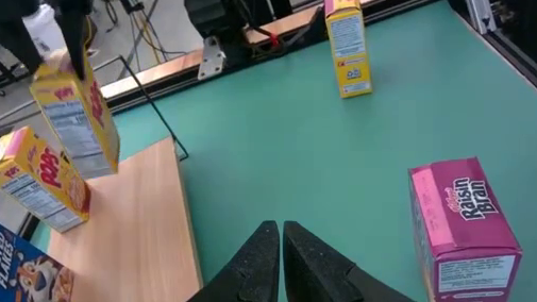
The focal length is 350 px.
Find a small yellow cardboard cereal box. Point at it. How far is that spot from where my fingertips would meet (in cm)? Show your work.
Where the fingertips would meet: pixel (281, 236), depth ≈ 11.0 cm
Small yellow cardboard cereal box: pixel (69, 98), depth ≈ 33.1 cm
Ahead = object depth - fingertip depth = 33.1 - 11.0 = 22.1 cm
Right of the fingertips ≈ -18.4 cm
Down from the fingertips ≈ -9.4 cm
Straight-line distance = sqrt(ahead^2 + right^2 + down^2) = sqrt(22.1^2 + (-18.4)^2 + (-9.4)^2) = 30.3 cm
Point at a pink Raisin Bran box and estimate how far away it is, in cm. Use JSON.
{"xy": [469, 250], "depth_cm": 18.3}
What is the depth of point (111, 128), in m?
0.402
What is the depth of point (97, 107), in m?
0.370
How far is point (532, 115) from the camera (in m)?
0.361
